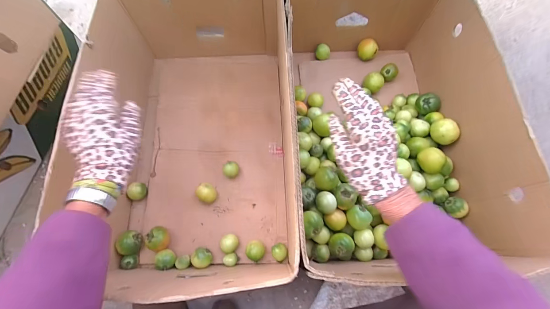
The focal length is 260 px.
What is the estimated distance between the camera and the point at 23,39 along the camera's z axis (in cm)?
39.5

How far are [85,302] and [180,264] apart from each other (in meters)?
0.252

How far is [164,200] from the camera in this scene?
1.798 ft

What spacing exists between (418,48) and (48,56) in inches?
33.00

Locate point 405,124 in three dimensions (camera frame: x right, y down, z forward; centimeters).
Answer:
(26.8, -6.2, 52.8)

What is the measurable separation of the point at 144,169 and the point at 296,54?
0.469 meters

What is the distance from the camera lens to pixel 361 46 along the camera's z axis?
65.1 centimetres

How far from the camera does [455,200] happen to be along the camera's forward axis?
494 millimetres

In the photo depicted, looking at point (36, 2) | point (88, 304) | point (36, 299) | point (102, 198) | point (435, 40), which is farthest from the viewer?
point (435, 40)

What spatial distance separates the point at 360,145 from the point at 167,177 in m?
0.430

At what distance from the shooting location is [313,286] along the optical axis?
508 millimetres

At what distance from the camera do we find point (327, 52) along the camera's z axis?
66.0 cm

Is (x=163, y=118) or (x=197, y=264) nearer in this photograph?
(x=197, y=264)

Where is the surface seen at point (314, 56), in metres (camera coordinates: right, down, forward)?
(0.104, -0.257, 0.675)

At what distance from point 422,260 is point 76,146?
0.429 metres

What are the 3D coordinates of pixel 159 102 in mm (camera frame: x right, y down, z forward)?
(-277, -125, 619)

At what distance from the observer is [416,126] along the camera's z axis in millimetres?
534

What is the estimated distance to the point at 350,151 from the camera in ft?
1.032

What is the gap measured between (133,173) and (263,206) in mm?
301

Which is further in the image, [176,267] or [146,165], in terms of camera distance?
[146,165]

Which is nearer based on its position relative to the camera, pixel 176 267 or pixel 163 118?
pixel 176 267

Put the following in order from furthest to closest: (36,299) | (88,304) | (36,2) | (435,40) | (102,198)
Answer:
(435,40), (36,2), (102,198), (88,304), (36,299)

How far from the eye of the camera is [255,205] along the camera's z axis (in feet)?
1.790
